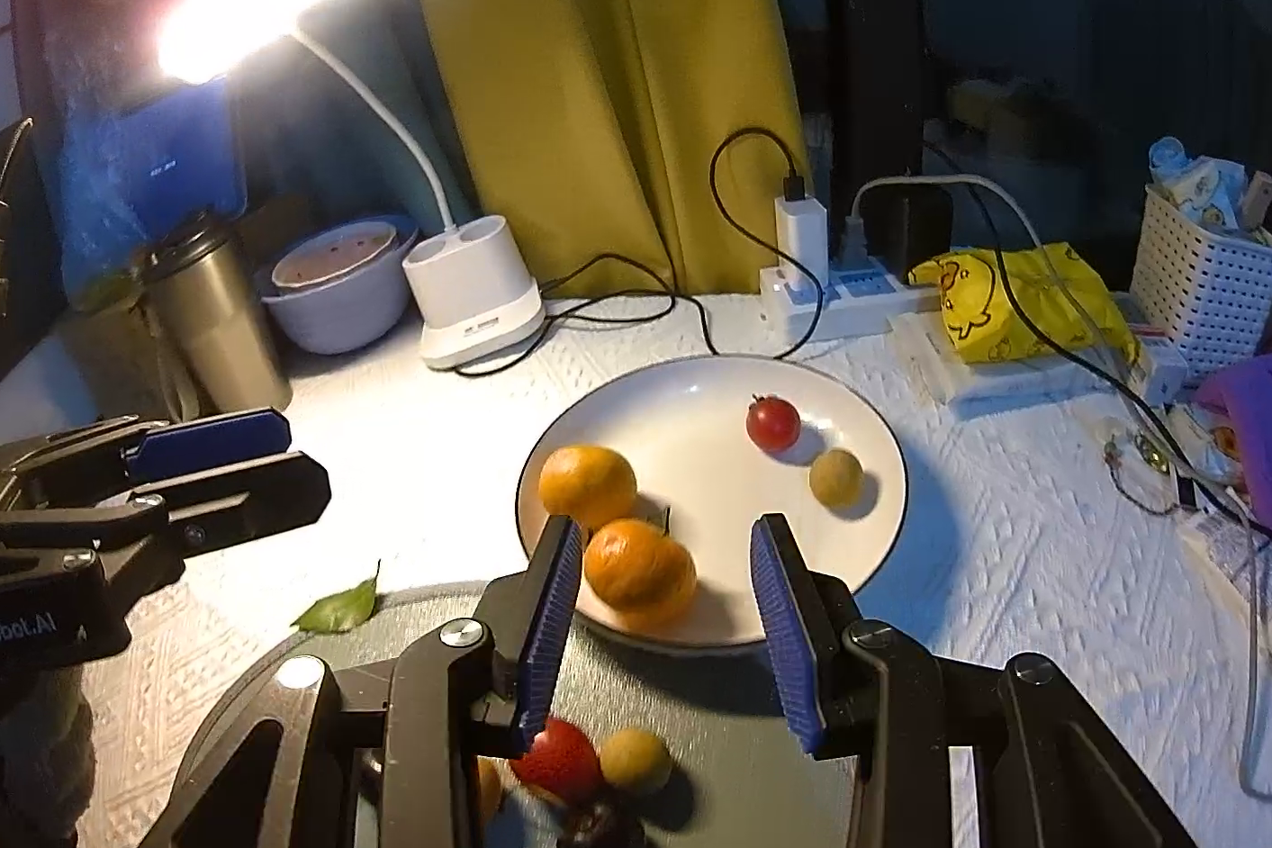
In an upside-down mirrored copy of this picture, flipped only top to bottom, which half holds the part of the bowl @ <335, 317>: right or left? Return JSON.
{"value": "left"}

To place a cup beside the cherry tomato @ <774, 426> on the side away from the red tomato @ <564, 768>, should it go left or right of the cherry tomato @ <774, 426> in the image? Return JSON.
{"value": "right"}

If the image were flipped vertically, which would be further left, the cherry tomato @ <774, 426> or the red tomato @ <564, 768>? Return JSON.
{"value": "the red tomato"}

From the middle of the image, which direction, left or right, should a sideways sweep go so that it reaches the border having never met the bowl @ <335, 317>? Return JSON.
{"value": "right"}

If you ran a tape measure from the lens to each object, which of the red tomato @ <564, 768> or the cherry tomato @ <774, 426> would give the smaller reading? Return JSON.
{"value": "the red tomato"}

